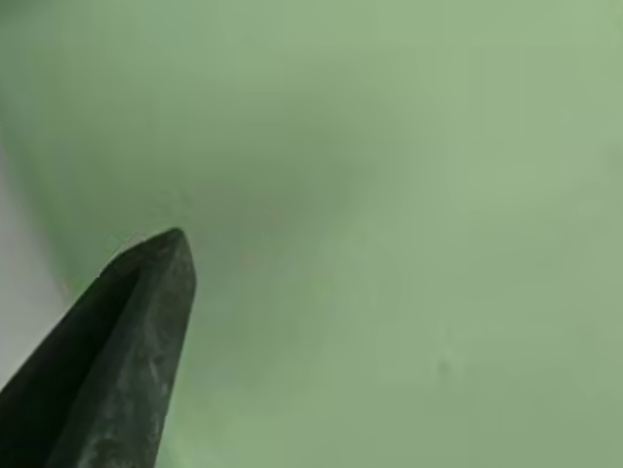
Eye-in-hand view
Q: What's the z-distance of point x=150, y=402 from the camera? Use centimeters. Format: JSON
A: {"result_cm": 10.9}
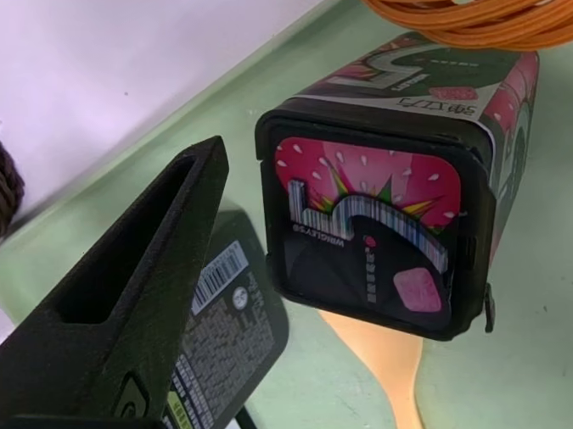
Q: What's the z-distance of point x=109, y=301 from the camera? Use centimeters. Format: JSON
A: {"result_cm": 8.8}
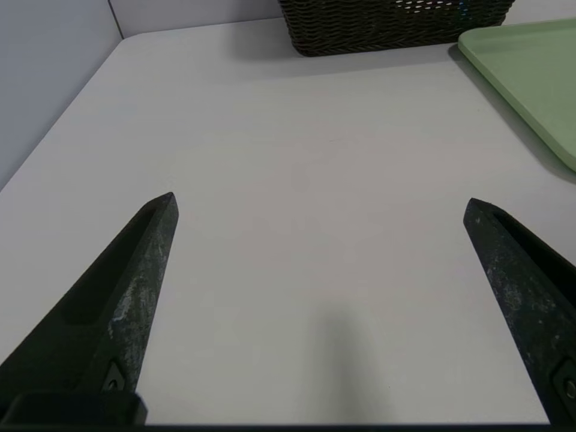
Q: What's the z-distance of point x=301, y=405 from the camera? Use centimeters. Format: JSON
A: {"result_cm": 16.8}
